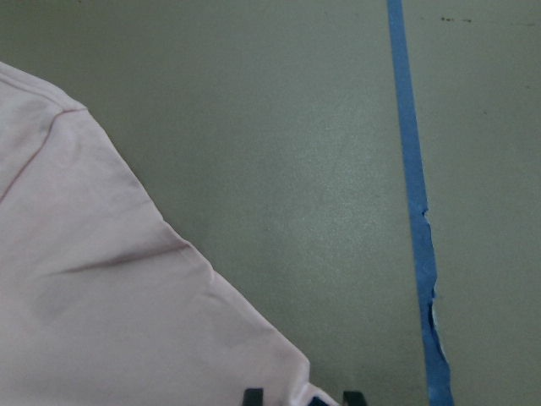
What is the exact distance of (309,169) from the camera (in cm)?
20.3

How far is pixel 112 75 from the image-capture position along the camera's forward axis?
9.05 inches

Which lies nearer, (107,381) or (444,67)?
(107,381)

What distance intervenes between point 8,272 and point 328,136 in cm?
16.7

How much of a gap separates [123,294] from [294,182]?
0.10 m

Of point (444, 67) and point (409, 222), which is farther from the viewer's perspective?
point (444, 67)

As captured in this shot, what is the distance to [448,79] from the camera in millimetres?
235

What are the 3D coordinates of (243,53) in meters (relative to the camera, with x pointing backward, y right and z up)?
(-0.241, -0.018, 0.091)

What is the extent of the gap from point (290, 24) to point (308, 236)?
14.8 centimetres

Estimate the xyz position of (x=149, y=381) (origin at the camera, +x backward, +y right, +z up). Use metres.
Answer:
(-0.155, -0.049, -0.071)

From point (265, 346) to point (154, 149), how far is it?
0.12m

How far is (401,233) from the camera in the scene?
7.38 inches

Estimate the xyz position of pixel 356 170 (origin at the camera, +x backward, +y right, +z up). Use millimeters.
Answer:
(-203, 44, 16)

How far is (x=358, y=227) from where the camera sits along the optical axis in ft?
0.62

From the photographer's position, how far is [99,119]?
21.5cm

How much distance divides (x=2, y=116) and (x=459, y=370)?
0.26 meters

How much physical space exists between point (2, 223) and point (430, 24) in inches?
10.84

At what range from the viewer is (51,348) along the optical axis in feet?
0.52

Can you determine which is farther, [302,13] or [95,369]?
[302,13]

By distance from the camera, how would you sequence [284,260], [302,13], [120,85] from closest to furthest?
1. [284,260]
2. [120,85]
3. [302,13]

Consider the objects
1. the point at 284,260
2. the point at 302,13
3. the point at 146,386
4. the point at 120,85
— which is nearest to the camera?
the point at 146,386

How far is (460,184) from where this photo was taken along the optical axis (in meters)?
0.20

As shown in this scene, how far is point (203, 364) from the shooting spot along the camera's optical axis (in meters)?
0.16
